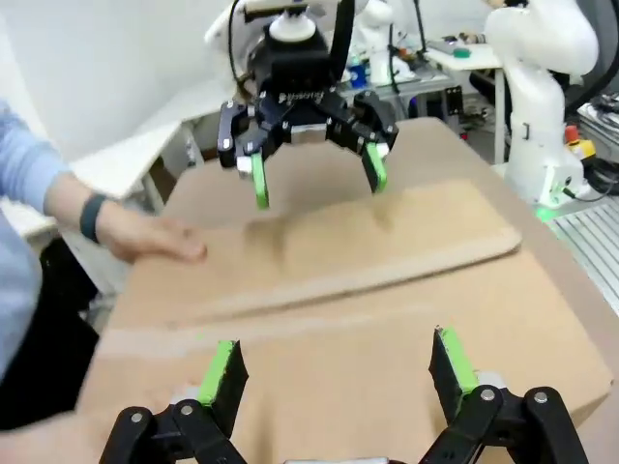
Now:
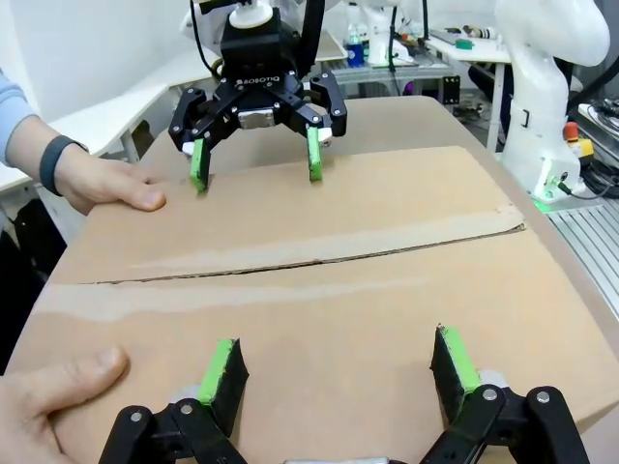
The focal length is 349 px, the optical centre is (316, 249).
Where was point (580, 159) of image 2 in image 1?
[583, 160]
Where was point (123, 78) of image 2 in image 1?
[133, 115]
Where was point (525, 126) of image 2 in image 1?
[526, 138]
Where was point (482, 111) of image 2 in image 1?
[487, 115]
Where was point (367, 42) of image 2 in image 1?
[367, 60]
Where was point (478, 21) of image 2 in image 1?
[473, 27]
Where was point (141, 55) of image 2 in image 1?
[148, 91]
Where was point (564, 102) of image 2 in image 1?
[561, 111]
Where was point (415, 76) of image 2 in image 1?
[418, 91]
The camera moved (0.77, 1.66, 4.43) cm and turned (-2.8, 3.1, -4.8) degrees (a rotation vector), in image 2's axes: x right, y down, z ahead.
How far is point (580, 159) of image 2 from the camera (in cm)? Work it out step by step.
In image 1: (583, 160)
Lens distortion: too large to triangulate
Depth ≈ 63.8 cm
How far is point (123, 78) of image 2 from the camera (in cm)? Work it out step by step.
In image 1: (133, 115)
Lens distortion: too large to triangulate
Depth ≈ 205.7 cm
